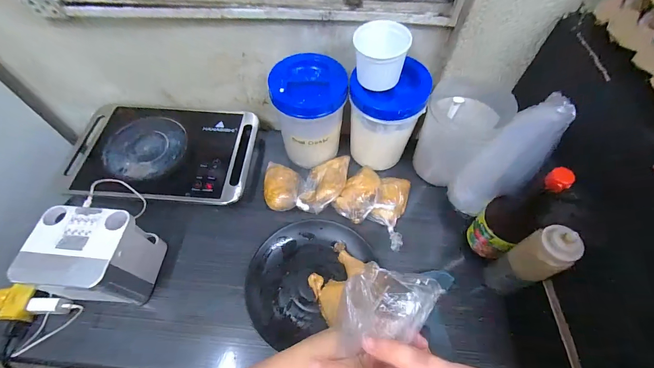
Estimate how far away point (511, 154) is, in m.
0.505
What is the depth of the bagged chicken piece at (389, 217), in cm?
67.2
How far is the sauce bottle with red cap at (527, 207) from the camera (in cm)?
52.8
